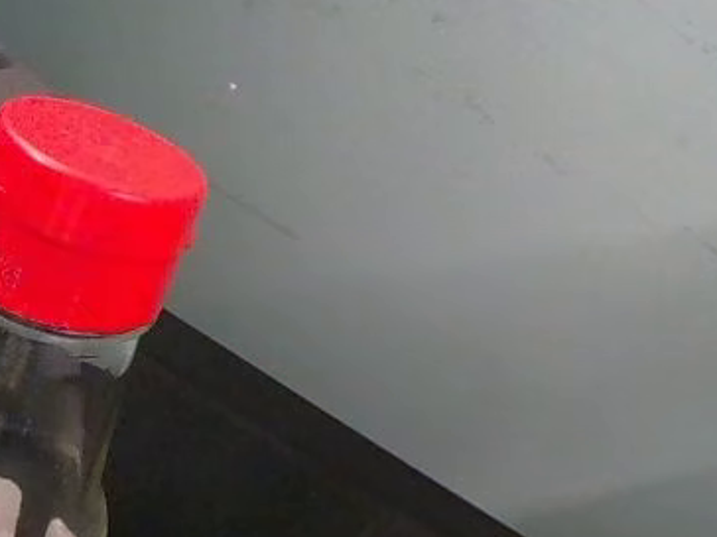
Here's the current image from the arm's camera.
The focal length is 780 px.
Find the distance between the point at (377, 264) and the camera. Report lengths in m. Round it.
0.69

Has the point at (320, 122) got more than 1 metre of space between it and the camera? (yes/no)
No

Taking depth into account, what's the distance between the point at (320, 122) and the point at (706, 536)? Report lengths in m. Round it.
0.50

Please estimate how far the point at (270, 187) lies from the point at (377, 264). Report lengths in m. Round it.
0.12

